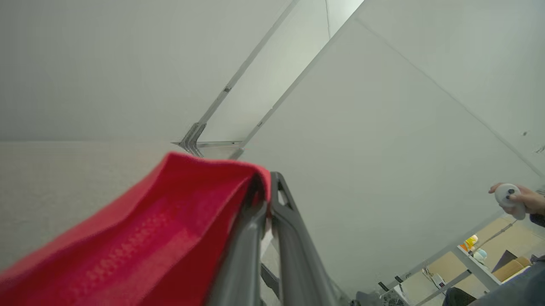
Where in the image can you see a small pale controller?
(505, 194)

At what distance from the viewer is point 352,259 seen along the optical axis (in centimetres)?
81.0

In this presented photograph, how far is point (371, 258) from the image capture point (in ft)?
2.619

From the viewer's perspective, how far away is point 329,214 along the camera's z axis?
824mm
